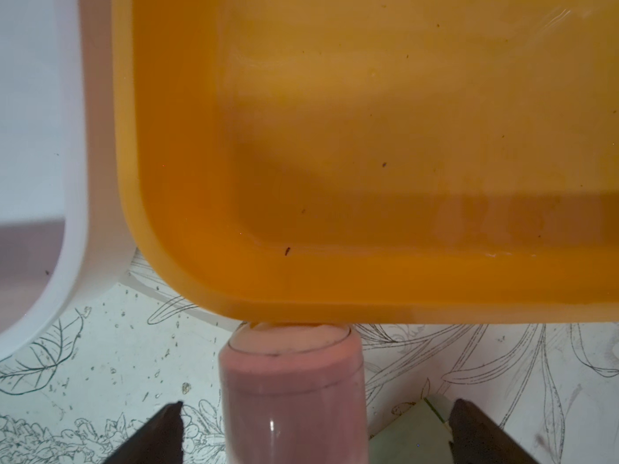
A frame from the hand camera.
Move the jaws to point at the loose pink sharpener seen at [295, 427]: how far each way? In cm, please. left 0.8 centimetres; down 0.2 centimetres
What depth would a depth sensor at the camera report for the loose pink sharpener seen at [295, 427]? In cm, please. 9.6 centimetres
